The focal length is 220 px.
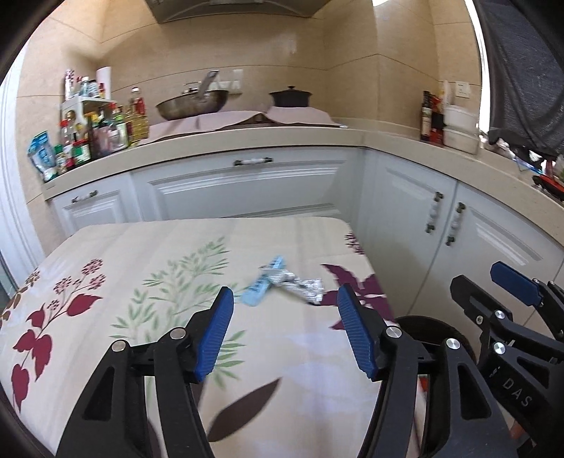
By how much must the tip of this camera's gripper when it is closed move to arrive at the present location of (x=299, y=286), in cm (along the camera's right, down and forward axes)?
(1.7, 2.5, 12.5)

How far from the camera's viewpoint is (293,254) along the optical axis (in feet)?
1.111

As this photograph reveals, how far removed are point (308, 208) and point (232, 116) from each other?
0.417 m

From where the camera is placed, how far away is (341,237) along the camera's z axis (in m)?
0.380

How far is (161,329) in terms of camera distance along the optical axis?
0.206 meters

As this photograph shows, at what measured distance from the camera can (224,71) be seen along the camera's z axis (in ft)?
2.611

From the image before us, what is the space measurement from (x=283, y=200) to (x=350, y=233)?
1.211 ft

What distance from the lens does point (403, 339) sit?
6.9cm

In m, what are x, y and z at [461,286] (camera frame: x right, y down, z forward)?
(0.111, 0.032, 0.100)

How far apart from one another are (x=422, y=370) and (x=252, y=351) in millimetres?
170

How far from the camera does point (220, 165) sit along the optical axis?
0.600 meters

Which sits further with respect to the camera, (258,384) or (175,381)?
(258,384)

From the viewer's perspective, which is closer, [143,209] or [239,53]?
[143,209]

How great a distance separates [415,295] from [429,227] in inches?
9.54

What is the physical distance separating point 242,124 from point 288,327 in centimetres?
61.2

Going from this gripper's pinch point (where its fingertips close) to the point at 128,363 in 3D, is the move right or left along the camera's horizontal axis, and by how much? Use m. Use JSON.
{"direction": "left", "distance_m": 0.057}

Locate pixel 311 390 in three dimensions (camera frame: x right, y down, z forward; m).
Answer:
(0.023, 0.137, 0.156)

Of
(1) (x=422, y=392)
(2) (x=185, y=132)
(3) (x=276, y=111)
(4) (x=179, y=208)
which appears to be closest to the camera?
(1) (x=422, y=392)

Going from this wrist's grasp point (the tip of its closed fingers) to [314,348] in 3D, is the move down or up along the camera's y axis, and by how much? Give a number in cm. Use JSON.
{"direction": "down", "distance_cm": 7.7}

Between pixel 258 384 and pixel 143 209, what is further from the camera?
pixel 143 209

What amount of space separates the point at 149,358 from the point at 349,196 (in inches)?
32.46

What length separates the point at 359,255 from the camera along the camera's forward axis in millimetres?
333

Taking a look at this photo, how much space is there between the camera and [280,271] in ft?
0.856

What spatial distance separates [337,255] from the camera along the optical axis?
33.5cm

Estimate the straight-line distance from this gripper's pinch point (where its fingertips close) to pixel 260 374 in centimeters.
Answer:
10.4

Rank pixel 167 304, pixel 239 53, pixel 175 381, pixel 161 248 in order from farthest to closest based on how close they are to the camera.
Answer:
pixel 239 53
pixel 161 248
pixel 167 304
pixel 175 381

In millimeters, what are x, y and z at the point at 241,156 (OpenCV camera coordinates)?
(-129, -239, 604)
